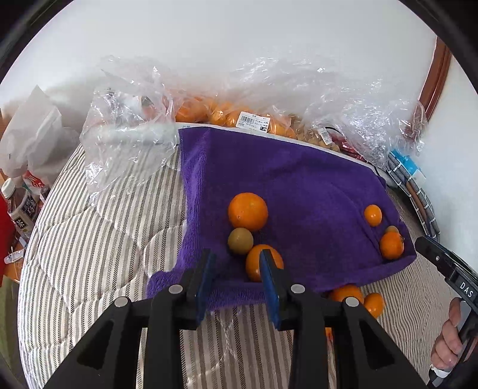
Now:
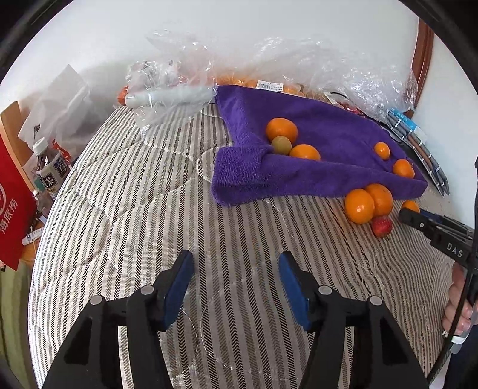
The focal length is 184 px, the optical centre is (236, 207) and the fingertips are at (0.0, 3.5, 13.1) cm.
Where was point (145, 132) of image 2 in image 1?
[97, 195]
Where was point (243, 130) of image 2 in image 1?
[191, 227]
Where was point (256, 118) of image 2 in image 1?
[223, 185]
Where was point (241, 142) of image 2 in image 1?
[183, 257]
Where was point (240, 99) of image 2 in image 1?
[203, 157]
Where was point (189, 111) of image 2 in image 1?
[150, 162]
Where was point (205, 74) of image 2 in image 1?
[167, 116]
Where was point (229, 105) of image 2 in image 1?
[191, 163]
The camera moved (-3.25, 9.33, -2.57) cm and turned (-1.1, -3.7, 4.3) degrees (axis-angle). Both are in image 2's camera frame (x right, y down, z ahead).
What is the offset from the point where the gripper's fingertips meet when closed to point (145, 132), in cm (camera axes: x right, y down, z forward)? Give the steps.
In image 1: (97, 195)
Lens distortion: too large to triangulate
Depth: about 19.5 cm
Right of the camera: about -11.4 cm
Down from the camera: about -9.3 cm
From the fingertips = (right, down, depth) - fingertips = (-11.4, -9.3, 19.5) - (0.0, 3.5, 13.1) = (-11.4, -12.8, 6.4) cm
Is that point where the fingertips would close? no
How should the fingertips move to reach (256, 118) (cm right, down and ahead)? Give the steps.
In image 1: (223, 185)
Lens distortion: too large to triangulate
Depth: about 21.1 cm
Right of the camera: about 2.6 cm
Down from the camera: about -11.1 cm
From the fingertips = (right, down, depth) - fingertips = (2.6, -11.1, 21.1) - (0.0, 3.5, 13.1) = (2.6, -14.6, 8.0) cm
Is that point where the fingertips would close? no
